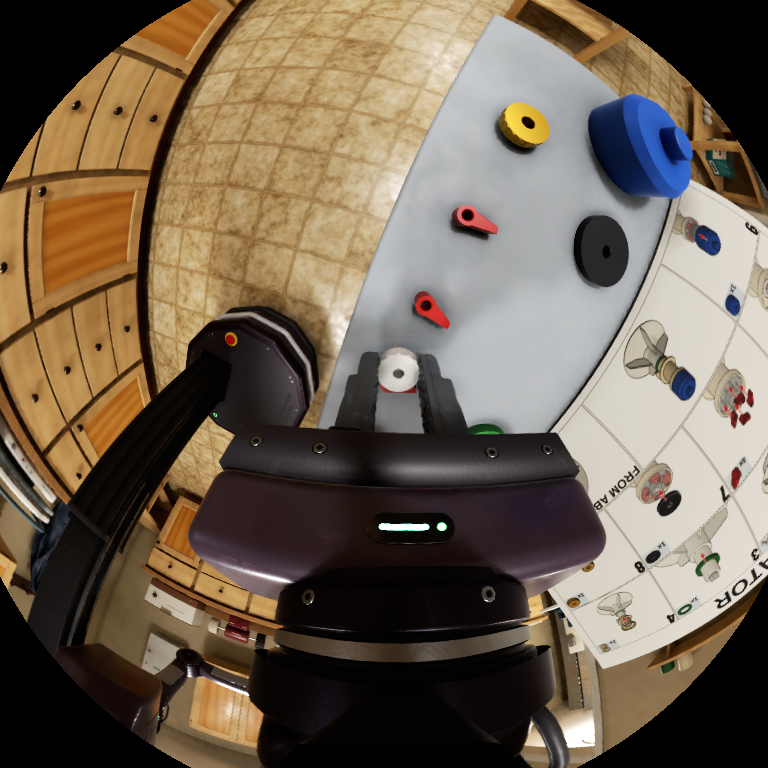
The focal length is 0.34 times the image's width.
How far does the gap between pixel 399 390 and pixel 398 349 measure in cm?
2.6

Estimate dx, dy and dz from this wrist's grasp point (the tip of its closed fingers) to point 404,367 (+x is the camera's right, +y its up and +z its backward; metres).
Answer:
(0.003, -0.001, 0.011)

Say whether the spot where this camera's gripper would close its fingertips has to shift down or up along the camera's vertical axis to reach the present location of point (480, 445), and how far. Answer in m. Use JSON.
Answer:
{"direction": "down", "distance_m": 0.030}

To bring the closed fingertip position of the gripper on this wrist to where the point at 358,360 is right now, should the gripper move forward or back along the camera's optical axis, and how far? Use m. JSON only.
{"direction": "forward", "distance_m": 0.020}

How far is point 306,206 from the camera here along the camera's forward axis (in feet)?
2.354

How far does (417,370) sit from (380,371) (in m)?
0.022

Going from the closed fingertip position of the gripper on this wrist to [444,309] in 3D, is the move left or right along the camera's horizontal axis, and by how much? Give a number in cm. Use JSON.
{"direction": "right", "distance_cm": 3.1}

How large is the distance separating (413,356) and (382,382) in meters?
0.025

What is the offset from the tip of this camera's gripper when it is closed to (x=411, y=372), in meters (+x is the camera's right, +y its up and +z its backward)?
(0.007, -0.004, 0.009)

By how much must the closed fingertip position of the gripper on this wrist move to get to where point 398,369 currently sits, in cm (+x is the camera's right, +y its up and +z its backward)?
(0.0, -0.2, -0.3)

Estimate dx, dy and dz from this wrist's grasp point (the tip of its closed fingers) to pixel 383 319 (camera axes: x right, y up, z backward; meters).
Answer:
(-0.009, 0.032, -0.004)

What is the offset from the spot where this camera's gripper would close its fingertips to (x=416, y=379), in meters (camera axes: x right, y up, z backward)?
(0.011, -0.008, 0.007)

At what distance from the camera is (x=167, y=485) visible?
180.5 centimetres

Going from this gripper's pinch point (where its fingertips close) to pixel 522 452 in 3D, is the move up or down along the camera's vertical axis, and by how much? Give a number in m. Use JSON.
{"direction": "down", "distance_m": 0.032}

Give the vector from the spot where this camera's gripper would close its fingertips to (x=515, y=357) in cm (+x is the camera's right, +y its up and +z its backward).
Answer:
(9.0, 0.9, -1.4)

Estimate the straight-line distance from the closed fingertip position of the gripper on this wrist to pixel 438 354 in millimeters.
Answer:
35

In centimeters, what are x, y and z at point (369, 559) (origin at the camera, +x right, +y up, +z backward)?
(-0.3, -3.5, -4.4)

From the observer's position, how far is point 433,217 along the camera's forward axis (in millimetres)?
130

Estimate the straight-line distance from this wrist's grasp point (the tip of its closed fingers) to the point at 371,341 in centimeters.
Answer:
2.8

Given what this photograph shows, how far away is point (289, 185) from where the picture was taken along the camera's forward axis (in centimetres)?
67.1
